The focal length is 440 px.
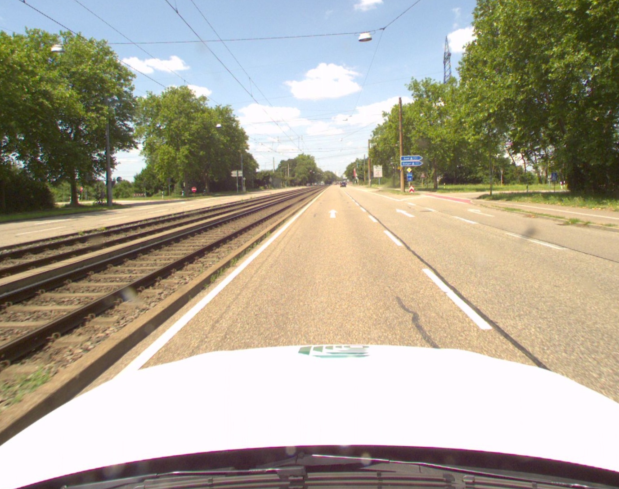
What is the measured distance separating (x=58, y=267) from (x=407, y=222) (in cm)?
1147

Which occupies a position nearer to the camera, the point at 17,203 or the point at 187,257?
the point at 187,257

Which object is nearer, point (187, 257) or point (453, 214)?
point (187, 257)

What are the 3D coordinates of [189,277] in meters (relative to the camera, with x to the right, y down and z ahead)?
(-1.88, 0.48, 7.11)

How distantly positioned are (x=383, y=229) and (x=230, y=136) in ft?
227

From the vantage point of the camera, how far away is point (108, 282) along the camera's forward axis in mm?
7642

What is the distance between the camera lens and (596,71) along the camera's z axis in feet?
53.8

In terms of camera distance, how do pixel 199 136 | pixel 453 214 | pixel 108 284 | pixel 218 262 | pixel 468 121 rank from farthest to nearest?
pixel 199 136 → pixel 468 121 → pixel 453 214 → pixel 218 262 → pixel 108 284

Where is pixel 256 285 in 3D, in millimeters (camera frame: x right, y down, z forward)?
(-778, 580, 6777)

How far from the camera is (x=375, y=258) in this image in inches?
337

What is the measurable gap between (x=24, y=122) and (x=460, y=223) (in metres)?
37.3

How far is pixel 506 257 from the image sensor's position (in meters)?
8.57

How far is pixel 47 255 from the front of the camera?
11007 millimetres

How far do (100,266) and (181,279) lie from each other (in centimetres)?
240

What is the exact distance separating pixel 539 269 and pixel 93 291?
7205mm

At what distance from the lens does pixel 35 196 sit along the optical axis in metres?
43.9

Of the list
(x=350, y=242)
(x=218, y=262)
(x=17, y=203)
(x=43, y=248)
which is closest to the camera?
(x=218, y=262)

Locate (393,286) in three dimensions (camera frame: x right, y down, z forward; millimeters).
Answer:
(1227, 574, 6406)

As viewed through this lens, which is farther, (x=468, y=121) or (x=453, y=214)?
(x=468, y=121)

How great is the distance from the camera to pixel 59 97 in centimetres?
3563

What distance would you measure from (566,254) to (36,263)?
10722mm

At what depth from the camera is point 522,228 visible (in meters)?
13.5

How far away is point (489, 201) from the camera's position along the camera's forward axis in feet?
93.5
